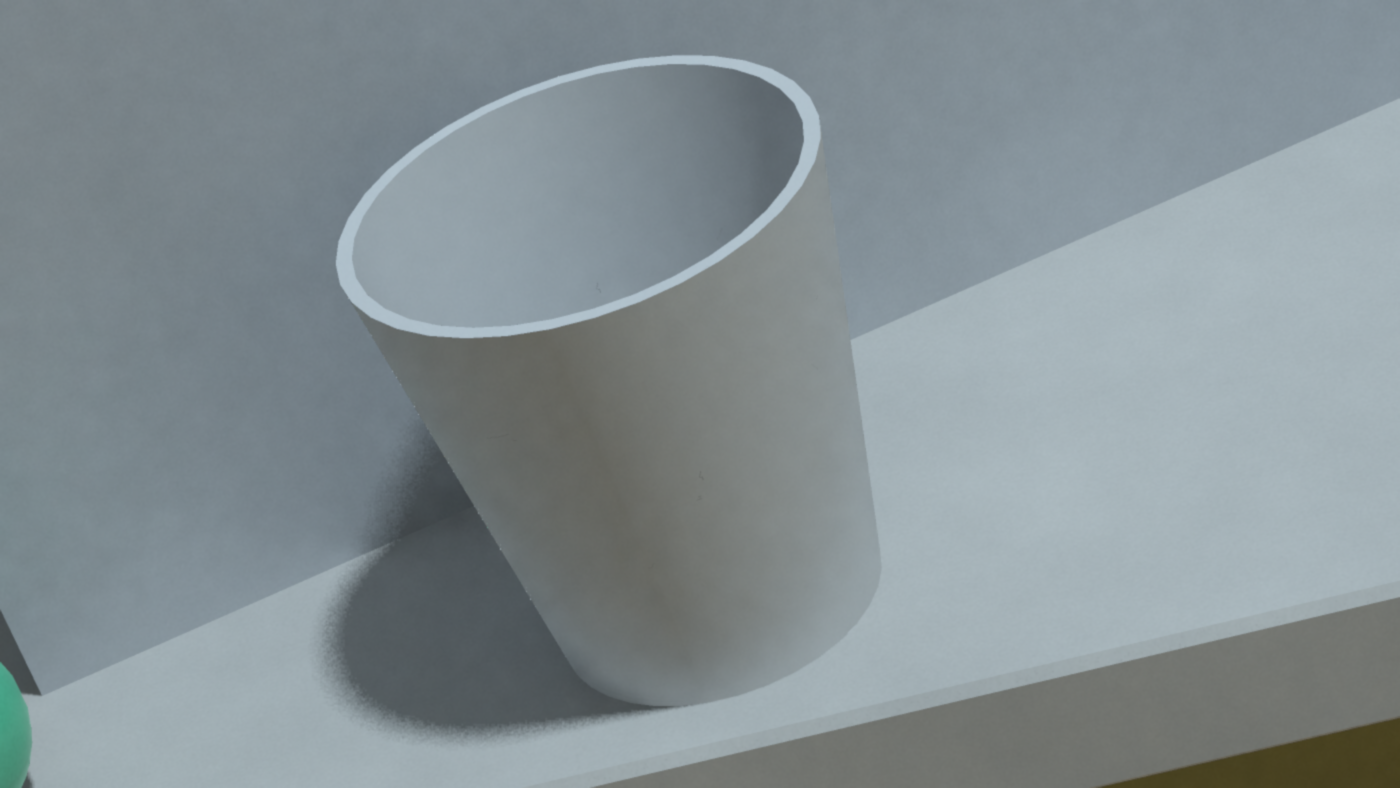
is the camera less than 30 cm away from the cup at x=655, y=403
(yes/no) No.
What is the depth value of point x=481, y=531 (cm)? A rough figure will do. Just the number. 77
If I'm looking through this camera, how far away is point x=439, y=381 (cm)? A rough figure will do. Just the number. 66
